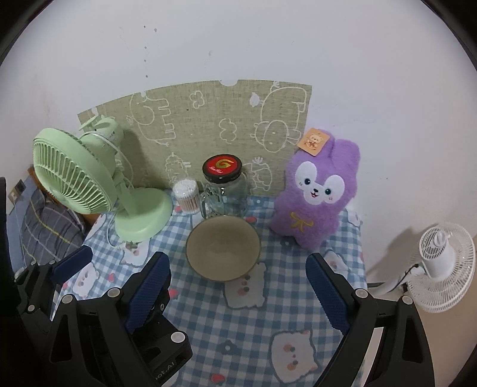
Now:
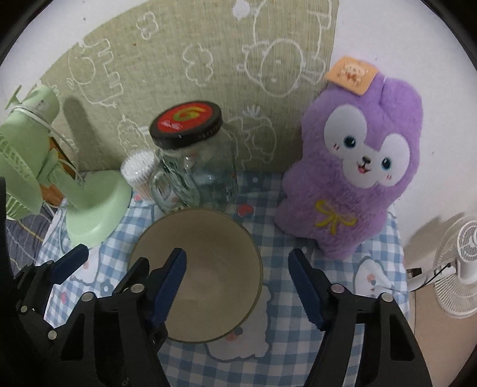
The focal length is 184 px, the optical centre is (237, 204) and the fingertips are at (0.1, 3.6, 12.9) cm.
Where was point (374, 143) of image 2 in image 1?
[320, 181]
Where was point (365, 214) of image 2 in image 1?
[318, 219]
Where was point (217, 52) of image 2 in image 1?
[239, 125]
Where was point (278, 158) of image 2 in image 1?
[273, 188]
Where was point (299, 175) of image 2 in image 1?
[282, 199]
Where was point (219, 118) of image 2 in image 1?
[241, 167]
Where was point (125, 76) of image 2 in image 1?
[179, 128]
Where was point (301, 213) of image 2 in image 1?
[283, 219]
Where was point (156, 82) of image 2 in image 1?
[200, 137]
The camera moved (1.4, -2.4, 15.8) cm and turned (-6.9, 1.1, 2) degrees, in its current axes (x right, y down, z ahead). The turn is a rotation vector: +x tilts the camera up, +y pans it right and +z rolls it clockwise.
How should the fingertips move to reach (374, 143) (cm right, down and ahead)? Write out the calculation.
In image 1: (320, 181)
Lens distortion: too large to triangulate
Depth ~ 11.7 cm
Right of the camera ~ 11.6 cm
Down from the camera ~ -5.1 cm
From the fingertips = (right, down, depth) - fingertips = (11.6, -5.1, 11.7) - (0.1, 3.6, 12.9) = (11.5, -8.7, -1.2) cm
Between the fingers? no
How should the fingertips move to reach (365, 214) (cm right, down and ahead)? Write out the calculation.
In image 1: (318, 219)
Lens distortion: too large to triangulate
Depth ~ 14.3 cm
Right of the camera ~ 12.2 cm
Down from the camera ~ 0.9 cm
From the fingertips = (right, down, depth) - fingertips = (12.2, 0.9, 14.3) - (0.1, 3.6, 12.9) = (12.1, -2.7, 1.4) cm
Between the fingers? no
